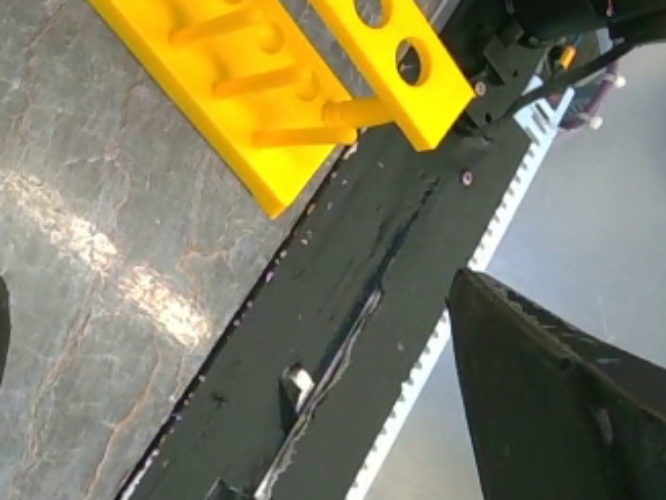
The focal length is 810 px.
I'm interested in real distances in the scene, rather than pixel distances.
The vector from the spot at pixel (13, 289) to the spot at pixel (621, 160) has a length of 0.449 meters.
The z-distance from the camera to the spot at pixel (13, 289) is 0.331 meters.
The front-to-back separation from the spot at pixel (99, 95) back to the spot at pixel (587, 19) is 0.123 meters.
